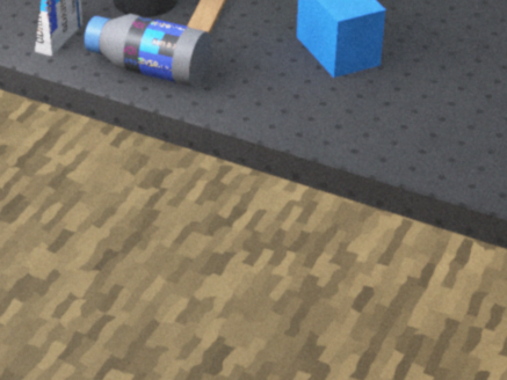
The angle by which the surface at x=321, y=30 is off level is 90 degrees.
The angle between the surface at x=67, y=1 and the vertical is 0 degrees.
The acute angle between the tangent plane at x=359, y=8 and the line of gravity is 90 degrees.
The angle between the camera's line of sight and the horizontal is 40 degrees.
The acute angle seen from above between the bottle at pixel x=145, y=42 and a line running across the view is 22 degrees.
